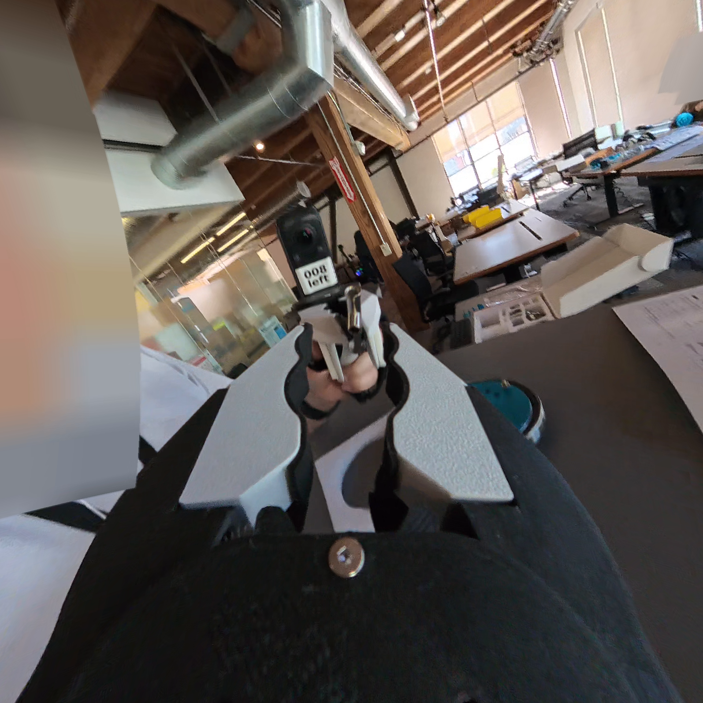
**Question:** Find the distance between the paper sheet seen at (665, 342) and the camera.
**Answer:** about 0.23m

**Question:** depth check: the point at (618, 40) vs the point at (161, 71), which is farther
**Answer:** the point at (618, 40)

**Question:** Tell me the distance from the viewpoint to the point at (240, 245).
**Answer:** about 3.60m

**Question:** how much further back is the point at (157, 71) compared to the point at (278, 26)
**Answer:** about 0.52m

